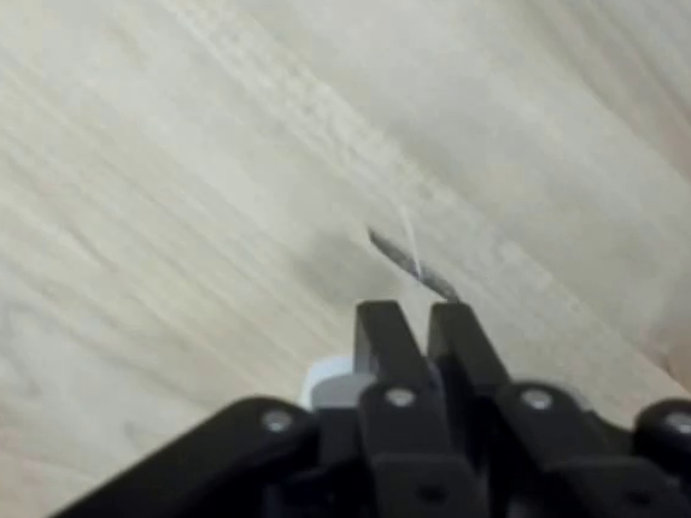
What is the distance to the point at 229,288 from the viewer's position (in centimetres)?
24.6

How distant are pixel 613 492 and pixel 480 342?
0.053m

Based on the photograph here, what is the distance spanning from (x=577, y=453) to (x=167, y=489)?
0.052 metres

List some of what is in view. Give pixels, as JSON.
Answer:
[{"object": "teabag", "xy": [331, 381]}]

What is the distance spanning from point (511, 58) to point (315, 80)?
5.0 centimetres

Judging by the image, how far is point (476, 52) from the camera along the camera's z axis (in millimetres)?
231

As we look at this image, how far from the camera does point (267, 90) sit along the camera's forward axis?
22.9 cm

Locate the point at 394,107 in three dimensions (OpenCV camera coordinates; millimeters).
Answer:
(12, -39, 233)

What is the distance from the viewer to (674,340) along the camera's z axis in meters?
0.261

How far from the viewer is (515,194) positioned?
24.4 cm

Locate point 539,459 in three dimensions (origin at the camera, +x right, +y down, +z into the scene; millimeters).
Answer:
(25, 26, 116)

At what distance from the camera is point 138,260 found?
0.789 feet

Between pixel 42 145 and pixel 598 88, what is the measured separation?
0.478ft

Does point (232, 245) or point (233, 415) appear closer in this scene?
point (233, 415)

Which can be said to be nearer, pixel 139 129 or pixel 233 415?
pixel 233 415

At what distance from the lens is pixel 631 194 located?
0.247m

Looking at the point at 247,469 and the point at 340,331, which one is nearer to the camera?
the point at 247,469

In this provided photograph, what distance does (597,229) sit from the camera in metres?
0.249
